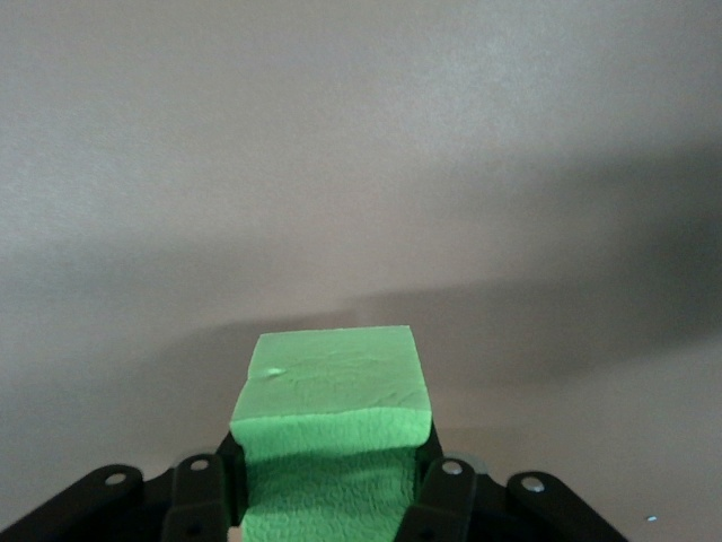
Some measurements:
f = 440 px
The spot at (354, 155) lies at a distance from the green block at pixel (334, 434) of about 0.151 m.
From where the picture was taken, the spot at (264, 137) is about 0.226 m away.
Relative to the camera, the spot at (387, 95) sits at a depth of 0.227 m.
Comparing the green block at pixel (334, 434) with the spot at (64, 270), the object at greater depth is the spot at (64, 270).
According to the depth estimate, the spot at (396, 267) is 0.248 m from the camera.
